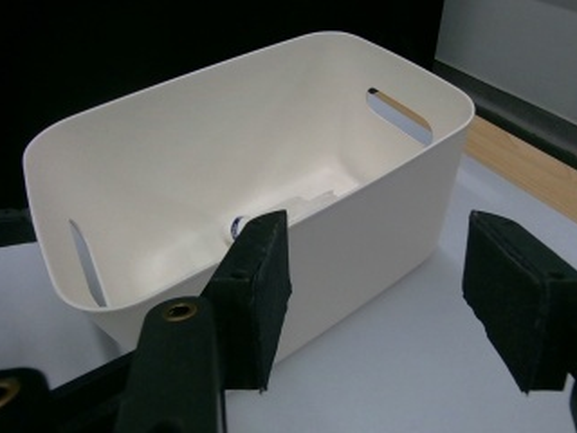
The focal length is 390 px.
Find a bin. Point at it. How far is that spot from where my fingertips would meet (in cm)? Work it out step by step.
Where the fingertips would meet: at (374, 239), depth ≈ 11.2 cm
Bin: at (260, 147), depth ≈ 37.5 cm
Forward = object depth − fingertip depth = 37.5 − 11.2 = 26.3 cm
Right of the fingertips ≈ -8.8 cm
Down from the fingertips ≈ -7.2 cm
Total distance = √(forward² + right² + down²) = √(26.3² + (-8.8)² + (-7.2)²) = 28.7 cm
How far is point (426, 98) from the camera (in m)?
0.295
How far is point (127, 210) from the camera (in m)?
0.322
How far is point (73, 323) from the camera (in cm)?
32.5
